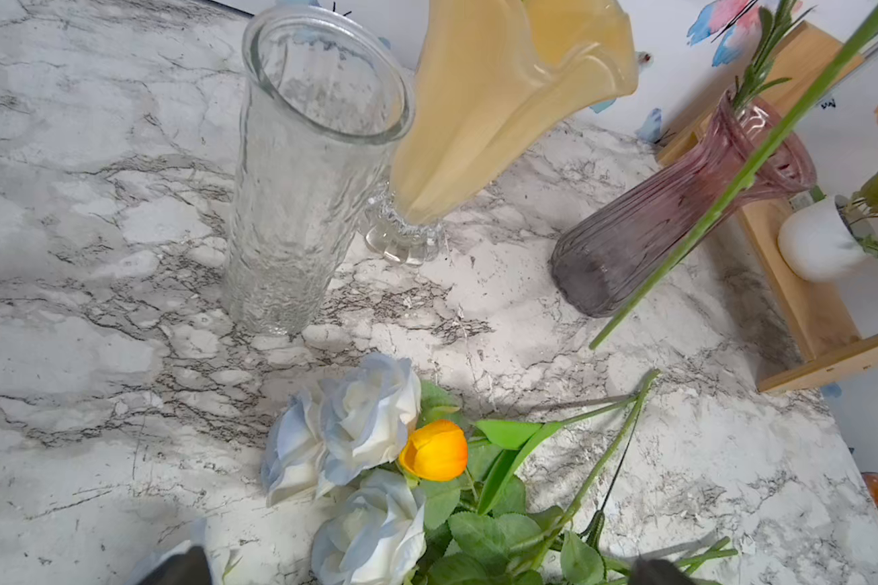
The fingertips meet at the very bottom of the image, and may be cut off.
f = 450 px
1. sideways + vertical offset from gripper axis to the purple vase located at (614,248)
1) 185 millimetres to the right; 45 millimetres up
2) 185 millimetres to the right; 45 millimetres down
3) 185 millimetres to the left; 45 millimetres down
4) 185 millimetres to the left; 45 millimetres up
2
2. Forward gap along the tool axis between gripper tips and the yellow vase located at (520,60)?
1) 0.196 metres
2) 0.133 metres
1
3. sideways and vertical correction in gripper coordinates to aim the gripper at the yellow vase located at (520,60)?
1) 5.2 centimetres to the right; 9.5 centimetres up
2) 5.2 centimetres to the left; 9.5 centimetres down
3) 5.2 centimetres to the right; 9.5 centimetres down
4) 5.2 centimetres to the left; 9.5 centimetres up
1
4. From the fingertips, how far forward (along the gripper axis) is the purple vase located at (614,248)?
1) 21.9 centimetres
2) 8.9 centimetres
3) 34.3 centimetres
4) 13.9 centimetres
3
